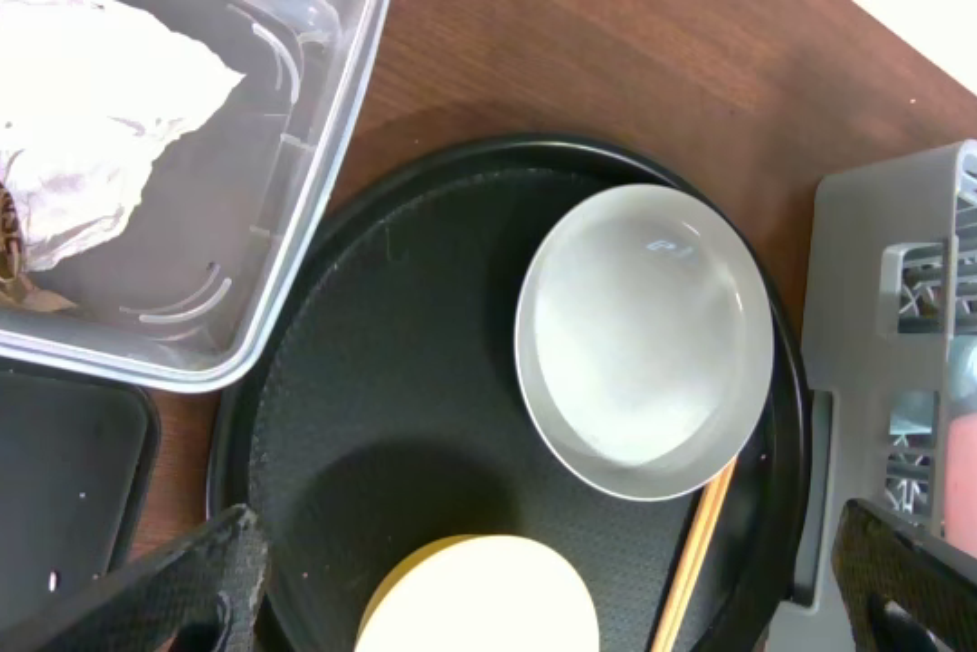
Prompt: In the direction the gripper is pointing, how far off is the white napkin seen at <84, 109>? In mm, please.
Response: 164 mm.

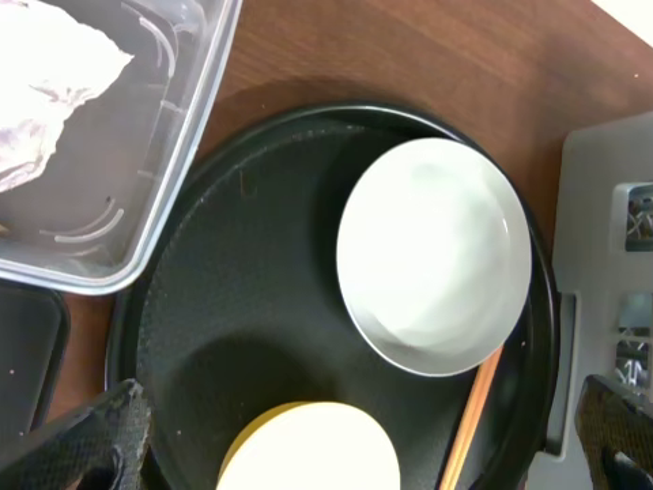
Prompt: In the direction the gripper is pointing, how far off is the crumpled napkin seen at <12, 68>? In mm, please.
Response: 166 mm.

